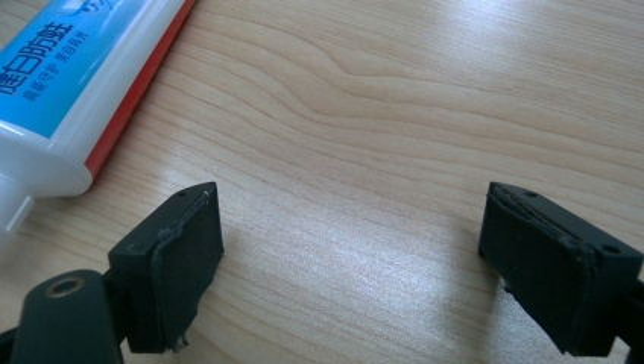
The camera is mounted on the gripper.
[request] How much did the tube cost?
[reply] I can't tell its price from the photo.
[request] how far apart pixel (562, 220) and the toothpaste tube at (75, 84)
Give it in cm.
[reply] About 13.0 centimeters
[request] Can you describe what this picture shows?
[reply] Two black gripper fingers are held apart over a light wooden-looking surface, with part of a white, blue and red tube at the upper left.
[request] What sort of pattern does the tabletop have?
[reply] It has a wavy wood-grain pattern.
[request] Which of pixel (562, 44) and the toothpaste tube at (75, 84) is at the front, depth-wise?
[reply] The toothpaste tube at (75, 84)
